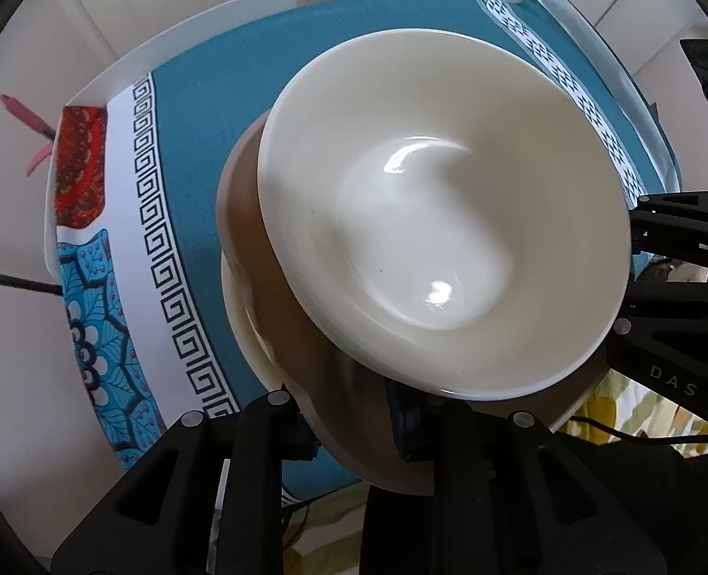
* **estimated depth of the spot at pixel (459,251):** 11.8 centimeters
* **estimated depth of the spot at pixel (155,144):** 15.9 centimeters
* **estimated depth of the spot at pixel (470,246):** 11.7 centimeters
